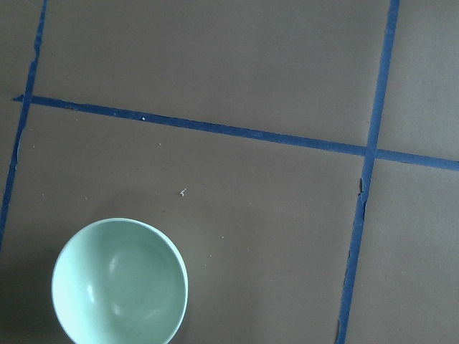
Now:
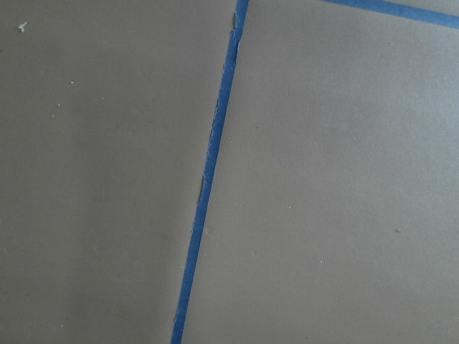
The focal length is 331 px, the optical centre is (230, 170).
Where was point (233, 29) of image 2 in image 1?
[360, 192]
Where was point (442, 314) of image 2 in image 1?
out of view
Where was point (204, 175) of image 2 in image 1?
[339, 318]
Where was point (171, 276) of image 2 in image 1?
out of view
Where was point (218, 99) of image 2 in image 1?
[349, 251]
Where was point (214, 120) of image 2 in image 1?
[346, 269]
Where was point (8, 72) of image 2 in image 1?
[169, 228]
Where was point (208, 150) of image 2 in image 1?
[342, 296]
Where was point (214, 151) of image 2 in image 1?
[348, 297]
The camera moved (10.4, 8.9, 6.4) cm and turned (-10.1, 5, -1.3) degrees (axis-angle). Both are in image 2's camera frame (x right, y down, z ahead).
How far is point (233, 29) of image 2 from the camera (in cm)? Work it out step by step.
Same point in image 1: (360, 192)
Lens distortion: small
Without the rotation = (360, 192) rotated by (10.1, -5, 1.3) degrees = (328, 136)
Shift in y = 136 - 29 = 107 px
Pixels from centre = 136 - 170 = -34 px
Depth = (focal length · move down - pixels from centre · move ahead) / shift = (331 · 8.9 - (-34) · 6.4) / 107 = (2945.9 - (-217.6)) / 107 = 3163.5 / 107 = 29.6 cm
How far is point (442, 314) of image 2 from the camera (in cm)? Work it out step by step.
Same point in image 1: out of view, so can't triangulate
Estimated depth ≈ 32.2 cm
